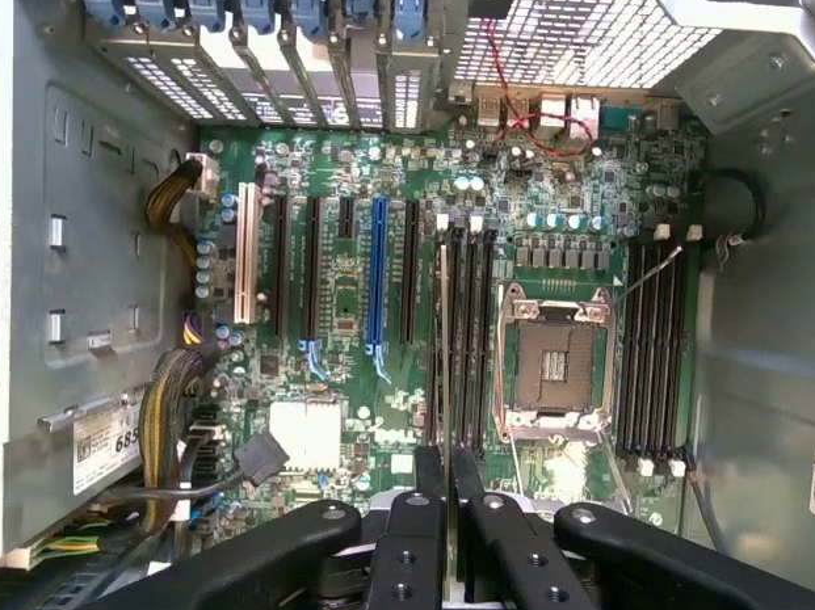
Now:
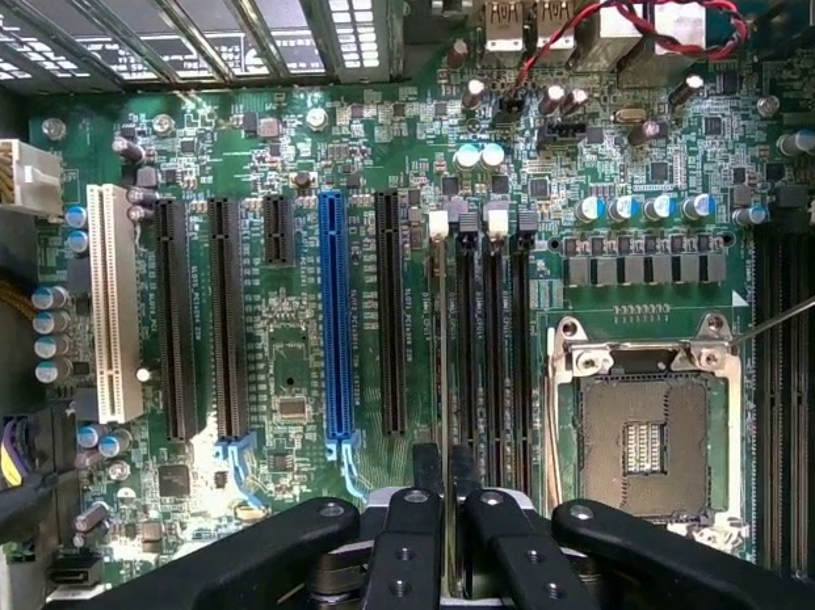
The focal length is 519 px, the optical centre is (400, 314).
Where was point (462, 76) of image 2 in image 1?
[463, 135]
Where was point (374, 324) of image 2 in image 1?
[399, 278]
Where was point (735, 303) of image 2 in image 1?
[615, 283]
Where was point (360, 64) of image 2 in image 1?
[404, 123]
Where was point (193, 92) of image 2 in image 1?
[300, 131]
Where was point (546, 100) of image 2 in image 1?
[510, 154]
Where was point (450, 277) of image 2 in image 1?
[447, 254]
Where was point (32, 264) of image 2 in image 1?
[194, 226]
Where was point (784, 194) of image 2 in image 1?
[646, 221]
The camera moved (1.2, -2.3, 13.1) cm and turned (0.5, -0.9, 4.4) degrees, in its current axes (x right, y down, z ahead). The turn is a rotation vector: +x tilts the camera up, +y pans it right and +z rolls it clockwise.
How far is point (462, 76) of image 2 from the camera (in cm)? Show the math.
Same point in image 1: (463, 135)
Lens distortion: small
Corrected for the turn = (463, 135) rotated by (-0.5, 0.9, -4.4) degrees = (457, 135)
Parallax in y = 135 − 76 = 59 px
Pixels from centre = 135 − 314 = -179 px
Depth = (focal length × move down − pixels from centre × move ahead) ÷ parallax = (519 × (-2.3) − (-179) × 13.1) ÷ 59 = (-1193.7 − (-2344.9)) ÷ 59 = 1151.2 ÷ 59 = 19.5 cm
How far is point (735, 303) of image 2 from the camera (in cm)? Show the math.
Same point in image 1: (615, 283)
Lens distortion: small
Corrected for the turn = (615, 283) rotated by (-0.5, 0.9, -4.4) degrees = (622, 271)
Parallax in x = 622 − 735 = -113 px
Pixels from centre = 622 − 400 = 222 px
Depth = (focal length × move right − pixels from centre × move ahead) ÷ parallax = (519 × 1.2 − 222 × 13.1) ÷ (-113) = (622.8 − 2908.2) ÷ (-113) = -2285.4 ÷ (-113) = 20.2 cm
